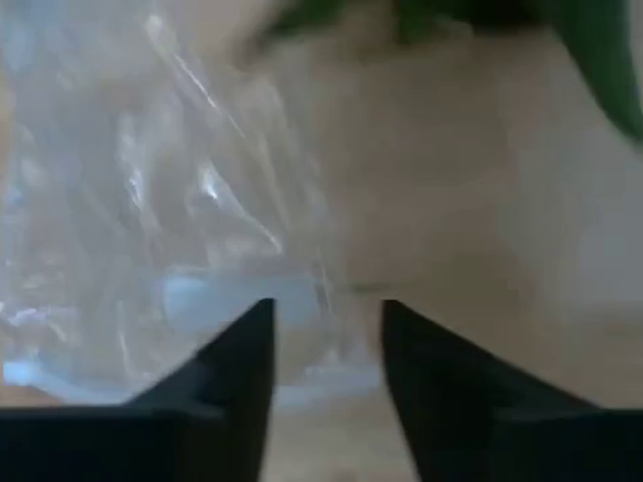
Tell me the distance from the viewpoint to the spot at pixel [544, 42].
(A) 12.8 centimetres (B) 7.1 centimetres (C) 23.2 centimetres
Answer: A
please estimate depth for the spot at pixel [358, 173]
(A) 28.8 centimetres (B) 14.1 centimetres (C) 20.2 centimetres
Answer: B
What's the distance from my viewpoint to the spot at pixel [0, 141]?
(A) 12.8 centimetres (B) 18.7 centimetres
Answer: B
